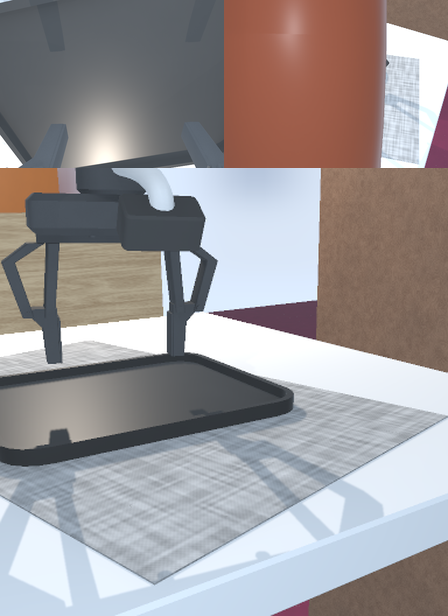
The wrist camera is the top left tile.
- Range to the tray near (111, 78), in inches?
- The tray near (111, 78) sits about 6 inches away.
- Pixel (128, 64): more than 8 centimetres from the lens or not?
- Yes
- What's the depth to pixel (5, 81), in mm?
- 137 millimetres.
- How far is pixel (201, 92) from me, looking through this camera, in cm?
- 15 centimetres from the camera.
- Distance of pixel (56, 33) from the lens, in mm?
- Around 119 millimetres.
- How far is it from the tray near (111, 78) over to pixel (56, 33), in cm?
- Around 5 centimetres.
